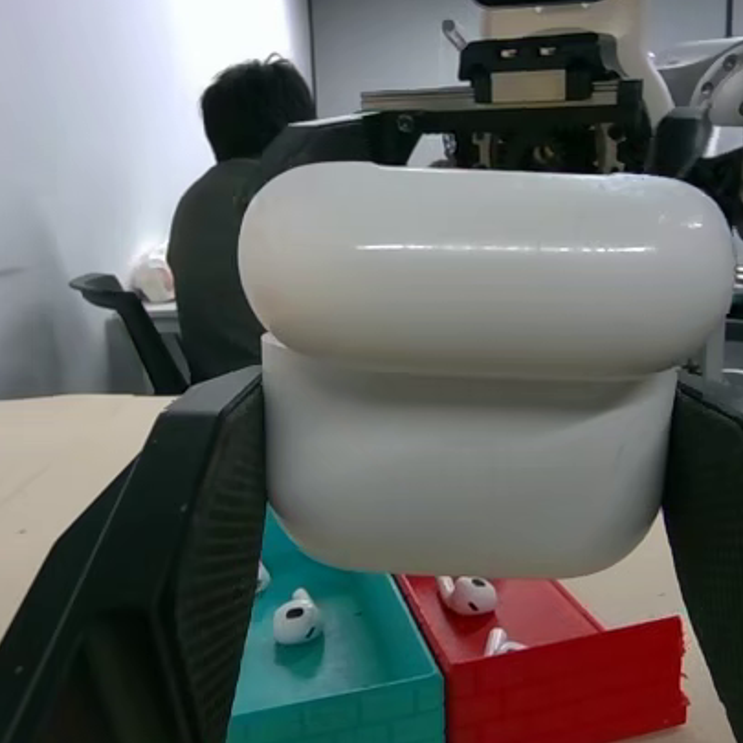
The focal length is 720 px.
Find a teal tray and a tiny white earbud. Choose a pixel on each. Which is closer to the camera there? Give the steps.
Teal tray: at (342, 709), depth ~ 19.5 cm
Tiny white earbud: at (468, 595), depth ~ 29.5 cm
Compare the depths: 19.5 < 29.5
Answer: teal tray
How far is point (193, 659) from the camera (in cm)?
6.5
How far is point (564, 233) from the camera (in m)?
0.076
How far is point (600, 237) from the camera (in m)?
0.075
